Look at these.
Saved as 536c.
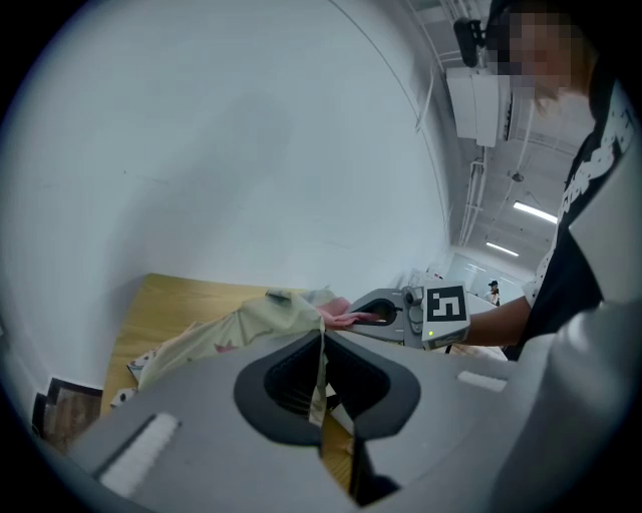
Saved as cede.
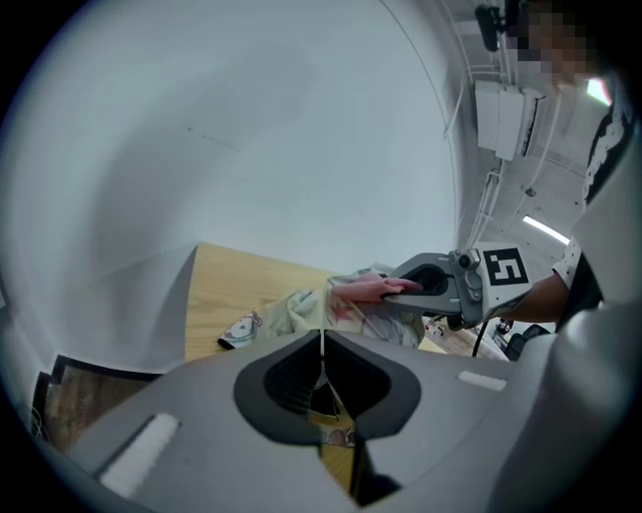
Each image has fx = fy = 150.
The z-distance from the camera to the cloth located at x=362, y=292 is 197 millimetres.
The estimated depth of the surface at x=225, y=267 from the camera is 291 millimetres.
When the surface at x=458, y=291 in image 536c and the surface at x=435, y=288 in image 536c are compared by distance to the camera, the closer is the surface at x=458, y=291 in image 536c.
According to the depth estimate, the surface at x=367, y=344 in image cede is 81 millimetres from the camera.
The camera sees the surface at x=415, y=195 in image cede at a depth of 880 millimetres.
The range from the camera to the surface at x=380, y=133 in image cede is 510 millimetres.
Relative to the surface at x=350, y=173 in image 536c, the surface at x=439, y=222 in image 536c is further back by 1414 millimetres.
